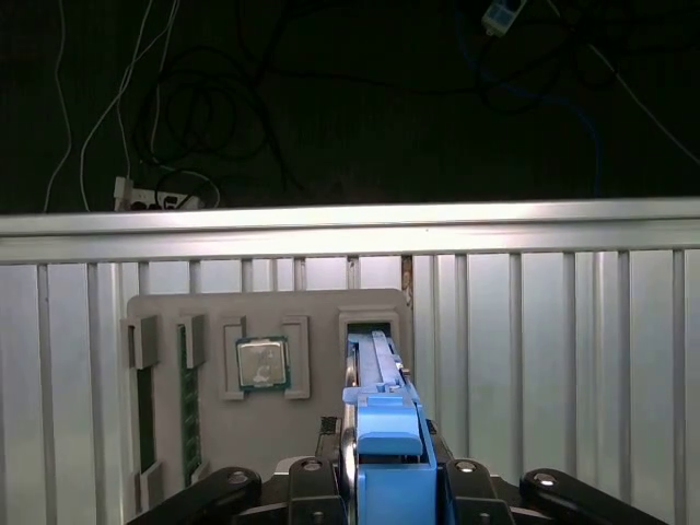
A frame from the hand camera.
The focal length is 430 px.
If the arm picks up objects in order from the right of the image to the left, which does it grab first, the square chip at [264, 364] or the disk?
the disk
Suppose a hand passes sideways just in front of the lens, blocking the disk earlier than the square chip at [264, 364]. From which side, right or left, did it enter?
right
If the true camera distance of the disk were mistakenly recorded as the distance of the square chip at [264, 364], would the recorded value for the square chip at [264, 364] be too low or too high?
too low
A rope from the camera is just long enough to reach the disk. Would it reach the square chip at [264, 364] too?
no
